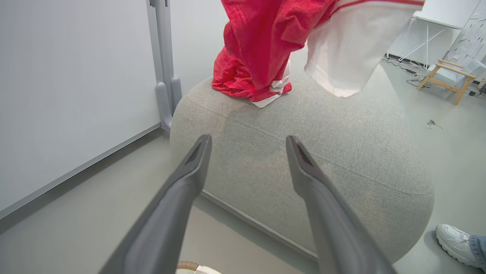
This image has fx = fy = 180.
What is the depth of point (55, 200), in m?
0.484
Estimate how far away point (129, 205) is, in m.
0.514
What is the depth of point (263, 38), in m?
0.225
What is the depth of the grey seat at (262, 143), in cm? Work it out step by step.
Real size ≈ 51.6 cm
Edges: (172, 125), (430, 178)
Size in pixels = √((430 − 172)² + (178 − 125)²) = 263 px
Depth = focal length × real size / size in pixels = 180 × 51.6 / 263 = 35.3 cm
